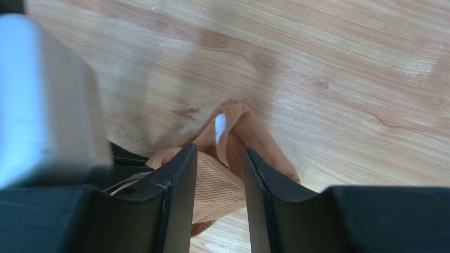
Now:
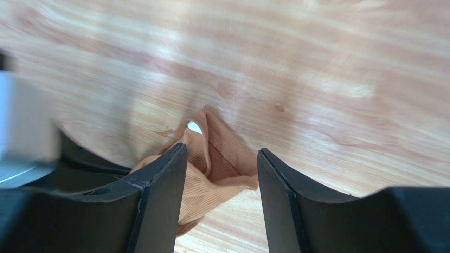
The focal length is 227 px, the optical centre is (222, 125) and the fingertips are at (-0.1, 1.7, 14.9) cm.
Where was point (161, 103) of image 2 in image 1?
[181, 76]
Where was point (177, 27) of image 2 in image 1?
out of view
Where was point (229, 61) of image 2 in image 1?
[268, 27]
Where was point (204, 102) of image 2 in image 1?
[235, 76]
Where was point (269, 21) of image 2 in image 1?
out of view
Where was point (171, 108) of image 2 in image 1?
[193, 83]
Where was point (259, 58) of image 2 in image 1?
[305, 24]
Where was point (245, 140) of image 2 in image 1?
[280, 121]
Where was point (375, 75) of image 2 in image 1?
[437, 48]
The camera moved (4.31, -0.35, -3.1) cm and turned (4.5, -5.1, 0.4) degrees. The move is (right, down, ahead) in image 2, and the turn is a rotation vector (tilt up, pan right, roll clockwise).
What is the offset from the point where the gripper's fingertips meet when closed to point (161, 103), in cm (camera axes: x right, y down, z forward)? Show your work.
Match in image 1: (181, 76)
Lens distortion: small
Without the rotation = (181, 76) rotated by (-4.5, 5.1, -0.4) degrees = (202, 95)
Disparity in x = 202 - 161 = 41 px
Pixels from centre = 202 - 222 = -20 px
Depth = (focal length * move right - pixels from centre * move ahead) / disparity = (227 * 4.31 - (-20) * (-3.1)) / 41 = (978.37 - 62) / 41 = 916.37 / 41 = 22.4 cm
Right of the camera = (x - centre x) * depth / focal length = (161 - 222) * 22.4 / 227 = -6.0 cm
Down from the camera = (y - centre y) * depth / focal length = (103 - 125) * 22.4 / 227 = -2.2 cm
Offset = (right, down, depth) - fingertips = (-6.0, -2.2, 22.4) - (-0.1, 1.7, 14.9) = (-5.9, -3.9, 7.5) cm
Between the fingers? no
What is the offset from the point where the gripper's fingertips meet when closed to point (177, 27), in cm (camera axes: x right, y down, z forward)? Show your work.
Match in image 1: out of view, so can't triangulate
Estimated depth ≈ 20.8 cm
Right of the camera = (x - centre x) * depth / focal length = (177 - 222) * 20.8 / 227 = -4.1 cm
Down from the camera = (y - centre y) * depth / focal length = (27 - 125) * 20.8 / 227 = -9.0 cm
Offset = (right, down, depth) - fingertips = (-4.1, -9.0, 20.8) - (-0.1, 1.7, 14.9) = (-4.0, -10.7, 5.9) cm
Between the fingers? no
